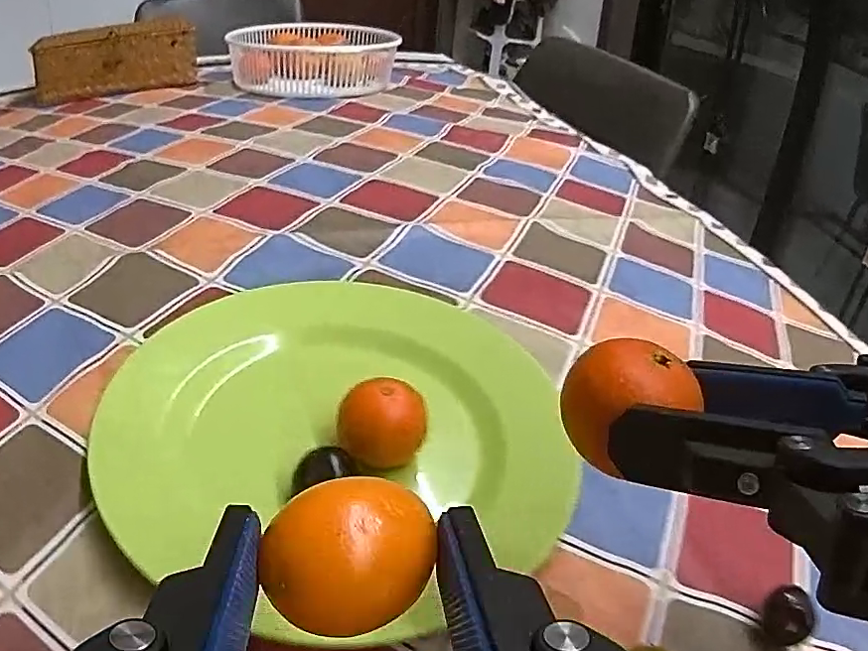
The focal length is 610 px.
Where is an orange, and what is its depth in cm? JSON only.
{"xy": [352, 551], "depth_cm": 10.6}
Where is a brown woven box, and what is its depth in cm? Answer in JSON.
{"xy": [147, 54], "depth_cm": 78.0}
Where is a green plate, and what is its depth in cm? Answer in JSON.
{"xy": [208, 421], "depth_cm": 28.3}
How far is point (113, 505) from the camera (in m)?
0.22
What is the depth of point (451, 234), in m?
0.45
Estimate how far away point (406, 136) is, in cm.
64.9
